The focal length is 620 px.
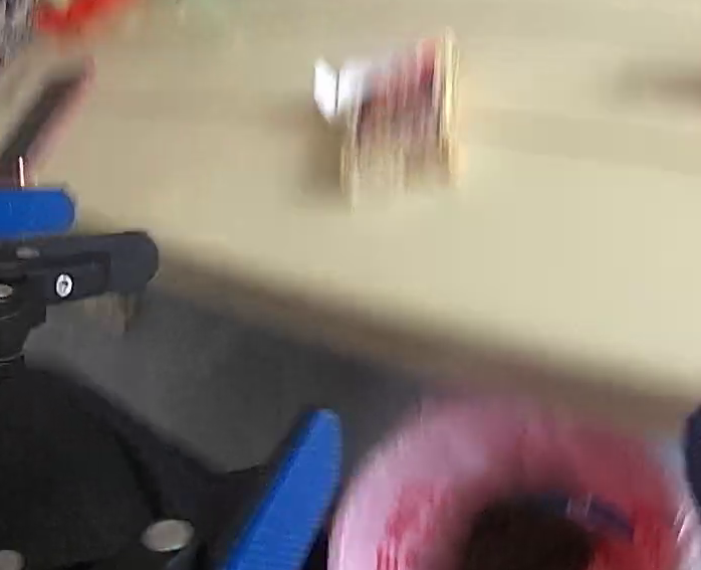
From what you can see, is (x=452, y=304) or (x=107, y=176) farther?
(x=107, y=176)

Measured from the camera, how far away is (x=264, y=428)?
85.6cm

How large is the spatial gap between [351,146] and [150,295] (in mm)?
890

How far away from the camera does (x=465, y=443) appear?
1.572 feet

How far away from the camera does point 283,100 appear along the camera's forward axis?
0.42m

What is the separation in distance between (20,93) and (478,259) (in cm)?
72.2

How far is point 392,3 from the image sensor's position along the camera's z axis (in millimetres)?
442

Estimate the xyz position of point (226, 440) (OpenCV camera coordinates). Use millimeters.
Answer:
(-188, 223, 873)

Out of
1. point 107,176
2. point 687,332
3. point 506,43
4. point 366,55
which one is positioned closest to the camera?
point 687,332

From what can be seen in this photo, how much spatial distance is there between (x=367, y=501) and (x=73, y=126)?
1.453 feet

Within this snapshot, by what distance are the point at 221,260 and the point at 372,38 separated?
195mm

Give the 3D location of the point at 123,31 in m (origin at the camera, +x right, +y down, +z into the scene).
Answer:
(-0.290, -0.291, 0.668)

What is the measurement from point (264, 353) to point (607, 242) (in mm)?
727

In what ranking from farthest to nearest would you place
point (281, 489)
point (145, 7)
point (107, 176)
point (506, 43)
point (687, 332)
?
point (145, 7)
point (107, 176)
point (506, 43)
point (687, 332)
point (281, 489)

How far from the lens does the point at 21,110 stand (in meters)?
0.68

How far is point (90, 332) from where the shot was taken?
115.0cm

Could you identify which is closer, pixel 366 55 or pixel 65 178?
pixel 366 55

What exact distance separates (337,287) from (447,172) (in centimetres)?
8.0

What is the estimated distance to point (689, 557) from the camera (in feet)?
1.04

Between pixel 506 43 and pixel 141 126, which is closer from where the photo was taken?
pixel 506 43

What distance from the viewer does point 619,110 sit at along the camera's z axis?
29.1 cm

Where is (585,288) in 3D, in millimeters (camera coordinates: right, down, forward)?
(98, 2, 246)

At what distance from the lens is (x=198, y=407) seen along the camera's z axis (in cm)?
93.0
